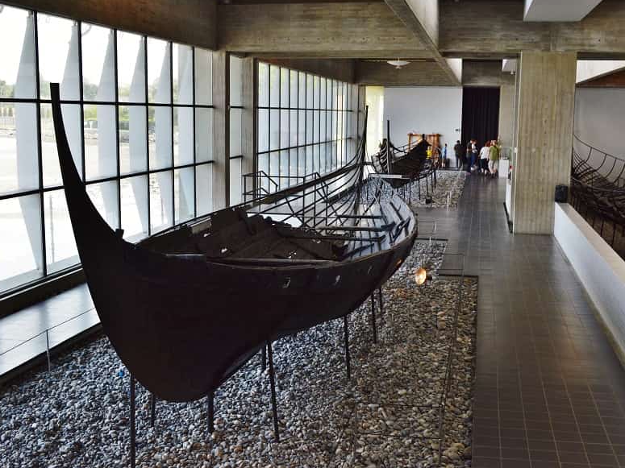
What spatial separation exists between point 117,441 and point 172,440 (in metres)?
0.37

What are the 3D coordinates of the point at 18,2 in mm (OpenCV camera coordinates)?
(-3323, -2620, 8873)

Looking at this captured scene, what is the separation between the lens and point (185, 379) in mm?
5174

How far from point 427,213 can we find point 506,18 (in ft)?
16.1

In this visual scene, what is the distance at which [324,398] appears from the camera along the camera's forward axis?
6266mm

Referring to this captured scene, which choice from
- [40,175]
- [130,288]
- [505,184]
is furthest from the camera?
[505,184]

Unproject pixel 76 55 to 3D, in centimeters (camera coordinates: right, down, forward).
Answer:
(-317, -239, 1051)

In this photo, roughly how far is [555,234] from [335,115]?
15554mm

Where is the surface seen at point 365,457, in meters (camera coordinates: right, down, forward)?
(0.35, 1.46, 5.10)

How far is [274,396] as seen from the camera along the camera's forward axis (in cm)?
543

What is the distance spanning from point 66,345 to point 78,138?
4032 millimetres

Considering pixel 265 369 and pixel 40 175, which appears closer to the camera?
pixel 265 369

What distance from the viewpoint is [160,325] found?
198 inches

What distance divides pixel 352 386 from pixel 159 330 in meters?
2.11

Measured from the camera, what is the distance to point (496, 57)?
50.6 feet

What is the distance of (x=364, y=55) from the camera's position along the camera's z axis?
50.0 ft

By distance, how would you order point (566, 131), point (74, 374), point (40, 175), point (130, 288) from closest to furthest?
point (130, 288) → point (74, 374) → point (40, 175) → point (566, 131)

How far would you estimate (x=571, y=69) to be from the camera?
551 inches

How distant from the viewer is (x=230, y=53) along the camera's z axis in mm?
15517

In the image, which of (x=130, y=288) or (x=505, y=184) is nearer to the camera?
(x=130, y=288)

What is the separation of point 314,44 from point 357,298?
8807 millimetres

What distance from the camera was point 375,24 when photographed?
14.4 meters
